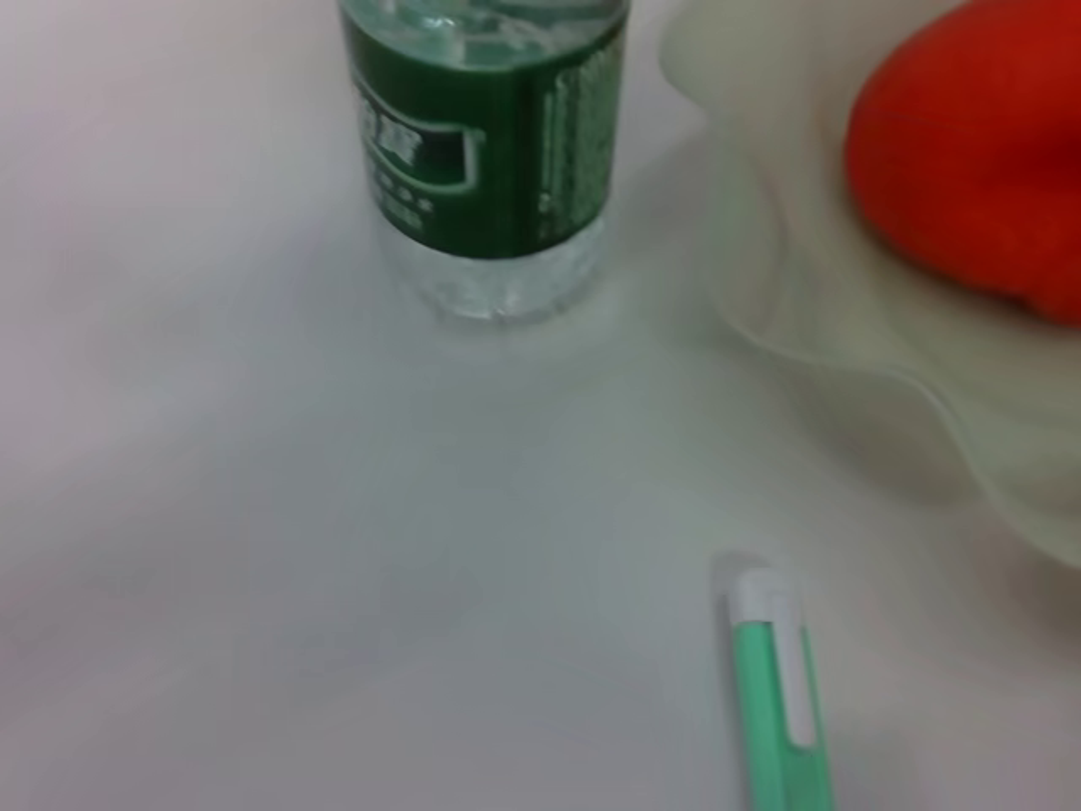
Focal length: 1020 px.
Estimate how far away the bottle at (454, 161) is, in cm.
22.7
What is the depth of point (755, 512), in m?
0.23
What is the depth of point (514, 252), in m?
0.23
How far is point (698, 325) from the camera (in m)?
0.26
